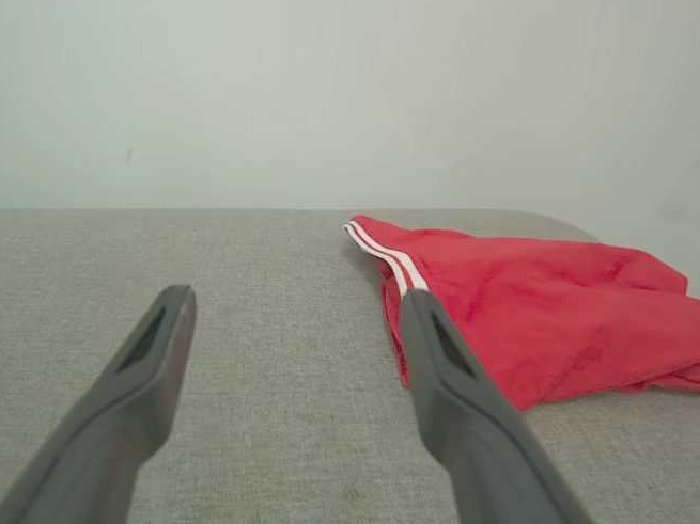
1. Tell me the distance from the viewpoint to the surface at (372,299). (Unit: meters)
0.337 meters
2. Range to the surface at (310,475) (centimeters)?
22.4 centimeters
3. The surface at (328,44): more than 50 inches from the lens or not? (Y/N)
N
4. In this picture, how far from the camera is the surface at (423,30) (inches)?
22.6 inches
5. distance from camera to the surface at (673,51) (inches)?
25.5 inches
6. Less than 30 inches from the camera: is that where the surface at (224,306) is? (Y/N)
Y
